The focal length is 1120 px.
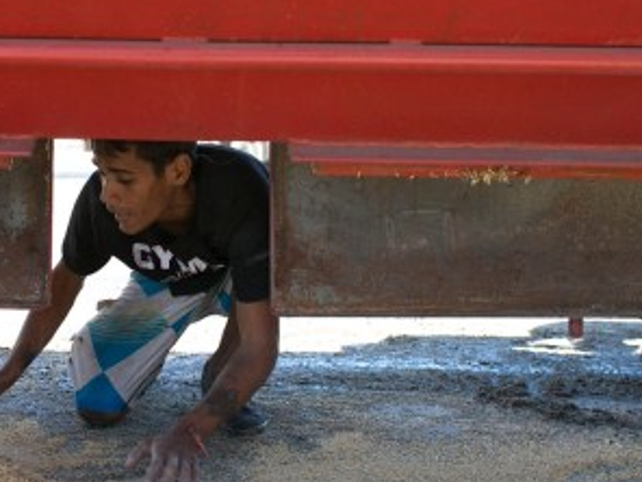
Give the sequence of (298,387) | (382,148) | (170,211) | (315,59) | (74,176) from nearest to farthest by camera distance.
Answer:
1. (315,59)
2. (382,148)
3. (170,211)
4. (298,387)
5. (74,176)

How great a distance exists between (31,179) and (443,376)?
6.93 ft

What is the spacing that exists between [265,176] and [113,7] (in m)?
1.63

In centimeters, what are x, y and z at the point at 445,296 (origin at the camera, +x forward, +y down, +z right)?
(240, 12, 26)

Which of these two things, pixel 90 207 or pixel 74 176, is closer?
pixel 90 207

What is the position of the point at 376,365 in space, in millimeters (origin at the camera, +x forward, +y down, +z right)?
(4258, 473, 208)

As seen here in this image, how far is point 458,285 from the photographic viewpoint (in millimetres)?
2411

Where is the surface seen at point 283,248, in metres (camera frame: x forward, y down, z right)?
(2.39, 0.02, -0.08)

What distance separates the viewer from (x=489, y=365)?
4.35 metres

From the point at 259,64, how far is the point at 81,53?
25cm

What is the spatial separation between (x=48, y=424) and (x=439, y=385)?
140cm

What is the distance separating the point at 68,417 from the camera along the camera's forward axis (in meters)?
3.27

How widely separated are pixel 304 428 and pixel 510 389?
0.95m

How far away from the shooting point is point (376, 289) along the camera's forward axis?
2415 mm

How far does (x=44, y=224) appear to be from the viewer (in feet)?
7.71

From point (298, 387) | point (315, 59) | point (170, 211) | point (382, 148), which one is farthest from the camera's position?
point (298, 387)

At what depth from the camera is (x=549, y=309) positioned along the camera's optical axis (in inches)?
95.0

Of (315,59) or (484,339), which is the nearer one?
(315,59)

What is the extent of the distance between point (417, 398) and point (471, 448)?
2.35 ft

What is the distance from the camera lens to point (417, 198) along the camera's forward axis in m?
2.40

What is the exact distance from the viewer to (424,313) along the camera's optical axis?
93.5 inches

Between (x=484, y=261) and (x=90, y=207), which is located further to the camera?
(x=90, y=207)

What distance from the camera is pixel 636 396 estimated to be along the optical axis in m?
3.84
